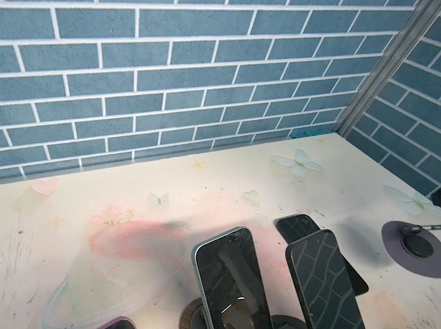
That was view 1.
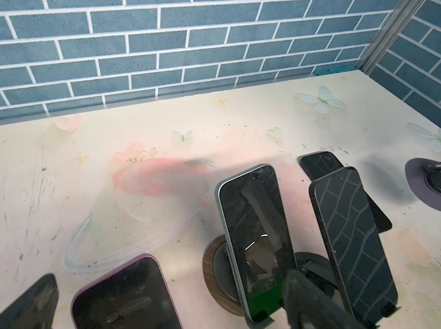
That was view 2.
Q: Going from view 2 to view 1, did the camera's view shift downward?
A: no
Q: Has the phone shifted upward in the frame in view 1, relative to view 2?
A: no
